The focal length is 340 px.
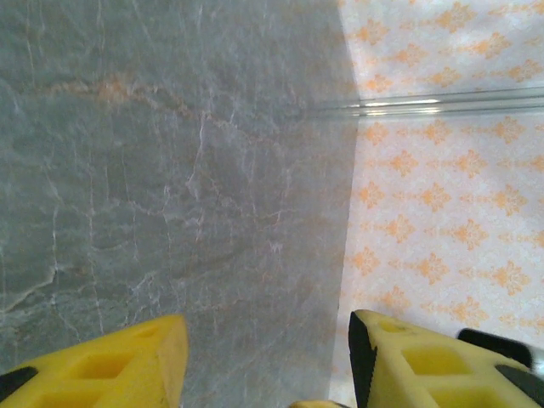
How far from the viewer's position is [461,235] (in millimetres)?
631

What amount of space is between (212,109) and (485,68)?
2.023ft

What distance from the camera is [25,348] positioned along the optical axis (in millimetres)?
109

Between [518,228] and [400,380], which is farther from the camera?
[518,228]

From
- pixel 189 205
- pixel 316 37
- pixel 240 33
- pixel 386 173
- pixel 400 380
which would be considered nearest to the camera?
pixel 400 380

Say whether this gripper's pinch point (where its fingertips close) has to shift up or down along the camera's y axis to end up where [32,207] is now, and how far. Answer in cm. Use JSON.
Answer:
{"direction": "up", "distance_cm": 3.4}

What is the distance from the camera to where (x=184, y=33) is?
0.172 m

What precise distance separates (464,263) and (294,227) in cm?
43.6

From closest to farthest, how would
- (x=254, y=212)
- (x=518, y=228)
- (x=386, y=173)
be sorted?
(x=254, y=212), (x=518, y=228), (x=386, y=173)

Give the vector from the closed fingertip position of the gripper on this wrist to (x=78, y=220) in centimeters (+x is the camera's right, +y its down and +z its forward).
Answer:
(-7.2, -2.9, 3.0)

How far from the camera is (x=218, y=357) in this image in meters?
0.222

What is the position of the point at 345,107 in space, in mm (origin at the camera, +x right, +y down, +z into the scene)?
(134, -168, 576)

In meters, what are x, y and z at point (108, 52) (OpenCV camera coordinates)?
(-0.063, -0.060, 0.131)

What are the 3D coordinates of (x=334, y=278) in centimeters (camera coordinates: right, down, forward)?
(11.3, 12.5, 56.8)

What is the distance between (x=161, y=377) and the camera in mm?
69

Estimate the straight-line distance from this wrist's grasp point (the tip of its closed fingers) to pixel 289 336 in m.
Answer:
0.285

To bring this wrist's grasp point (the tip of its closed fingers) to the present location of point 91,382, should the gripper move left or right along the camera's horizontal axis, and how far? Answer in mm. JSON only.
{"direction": "left", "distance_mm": 33}

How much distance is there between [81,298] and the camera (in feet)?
0.413

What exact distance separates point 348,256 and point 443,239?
184 millimetres

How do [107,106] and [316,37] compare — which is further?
[316,37]

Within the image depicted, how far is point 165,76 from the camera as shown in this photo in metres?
0.161

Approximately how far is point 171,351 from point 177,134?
122 millimetres

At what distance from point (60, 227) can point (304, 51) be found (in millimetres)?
314

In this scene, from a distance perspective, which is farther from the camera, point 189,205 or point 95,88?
point 189,205

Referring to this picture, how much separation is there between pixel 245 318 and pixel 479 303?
0.523 metres

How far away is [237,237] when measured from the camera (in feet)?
0.781

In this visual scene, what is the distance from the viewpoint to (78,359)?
0.067 m
